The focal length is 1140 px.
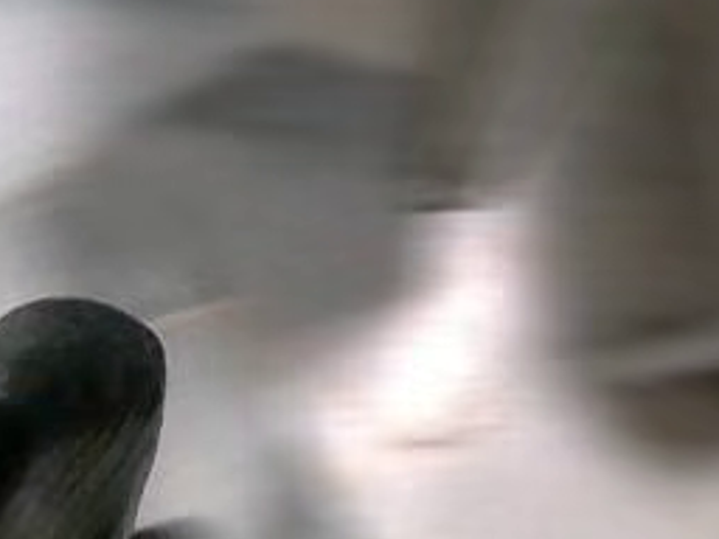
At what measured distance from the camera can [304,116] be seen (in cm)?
81.5

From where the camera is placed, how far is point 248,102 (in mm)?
815

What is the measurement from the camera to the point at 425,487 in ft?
2.460

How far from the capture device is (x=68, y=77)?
81.3 cm

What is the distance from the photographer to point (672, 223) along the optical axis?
0.821 meters

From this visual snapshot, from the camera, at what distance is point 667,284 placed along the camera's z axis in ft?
2.665

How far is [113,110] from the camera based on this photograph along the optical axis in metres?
0.810

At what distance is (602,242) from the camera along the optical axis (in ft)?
2.675
